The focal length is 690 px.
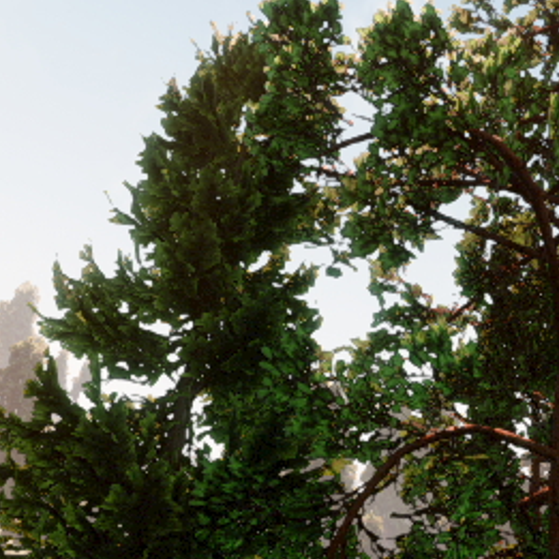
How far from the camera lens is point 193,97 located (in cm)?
1950

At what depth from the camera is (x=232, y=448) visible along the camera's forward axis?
15.6 metres

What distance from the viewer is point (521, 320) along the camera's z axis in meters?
22.3

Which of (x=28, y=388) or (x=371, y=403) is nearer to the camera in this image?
(x=371, y=403)

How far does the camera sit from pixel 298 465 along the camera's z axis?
1641cm

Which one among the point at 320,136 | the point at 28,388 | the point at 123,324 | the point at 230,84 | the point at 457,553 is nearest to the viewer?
the point at 457,553

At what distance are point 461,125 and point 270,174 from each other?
5.12 meters

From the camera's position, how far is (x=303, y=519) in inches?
517

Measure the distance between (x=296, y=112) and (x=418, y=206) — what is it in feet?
14.8

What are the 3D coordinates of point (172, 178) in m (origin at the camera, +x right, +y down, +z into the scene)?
(-2.68, -2.49, 18.35)

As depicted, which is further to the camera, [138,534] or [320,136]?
[320,136]

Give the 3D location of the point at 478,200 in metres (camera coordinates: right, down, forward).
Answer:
(6.72, -2.56, 22.78)

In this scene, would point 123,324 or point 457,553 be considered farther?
point 123,324

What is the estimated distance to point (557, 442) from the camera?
12.9 metres

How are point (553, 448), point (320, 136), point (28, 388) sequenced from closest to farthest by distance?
point (553, 448) → point (28, 388) → point (320, 136)

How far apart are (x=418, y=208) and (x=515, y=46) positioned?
5210mm

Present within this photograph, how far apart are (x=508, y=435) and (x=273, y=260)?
9.72 meters

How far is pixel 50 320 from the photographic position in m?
16.9

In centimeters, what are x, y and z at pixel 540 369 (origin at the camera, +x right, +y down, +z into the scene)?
(730, 255, 1836)

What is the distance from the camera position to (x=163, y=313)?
729 inches

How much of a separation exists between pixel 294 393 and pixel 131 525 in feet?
14.0

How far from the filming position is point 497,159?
15.4m

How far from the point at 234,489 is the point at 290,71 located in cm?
871
